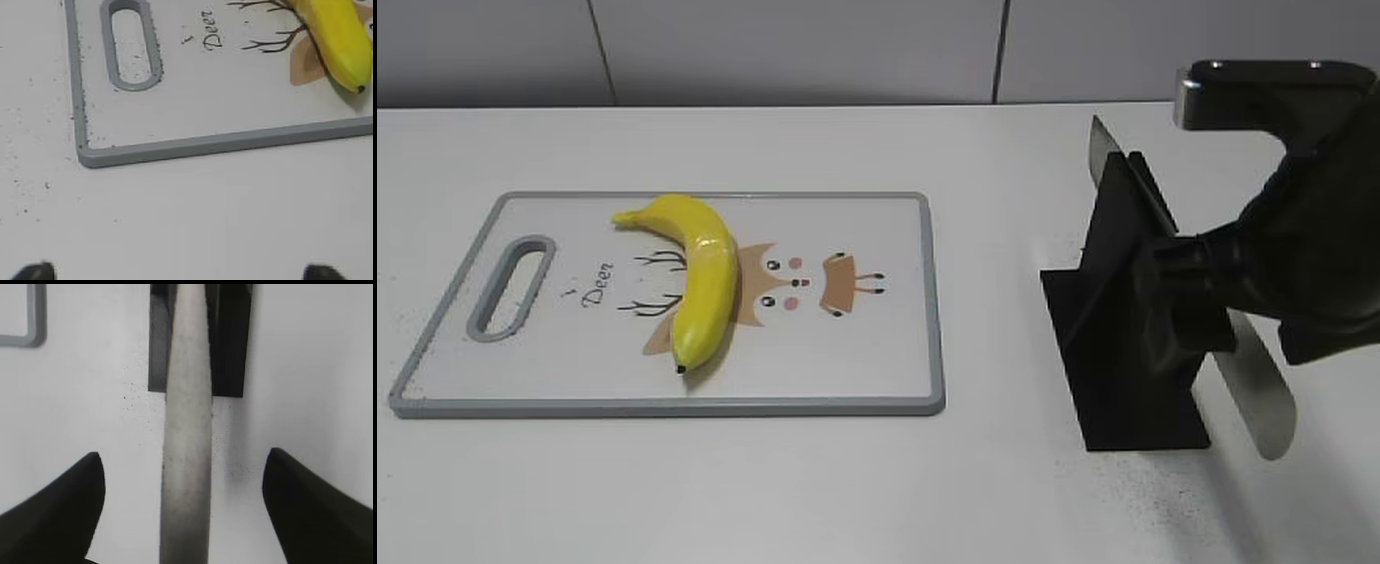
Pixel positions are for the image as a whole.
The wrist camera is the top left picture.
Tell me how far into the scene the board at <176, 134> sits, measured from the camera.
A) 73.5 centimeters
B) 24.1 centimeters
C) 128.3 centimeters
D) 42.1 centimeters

D

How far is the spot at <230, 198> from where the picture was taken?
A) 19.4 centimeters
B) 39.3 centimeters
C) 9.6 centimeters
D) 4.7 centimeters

B

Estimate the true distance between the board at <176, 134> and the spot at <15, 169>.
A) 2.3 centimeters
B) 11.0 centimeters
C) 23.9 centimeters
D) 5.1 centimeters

B

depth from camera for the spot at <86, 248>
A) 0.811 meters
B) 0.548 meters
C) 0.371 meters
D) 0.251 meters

C

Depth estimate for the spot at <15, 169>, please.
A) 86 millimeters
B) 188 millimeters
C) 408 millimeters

C

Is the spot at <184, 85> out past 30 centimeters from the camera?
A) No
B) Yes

B

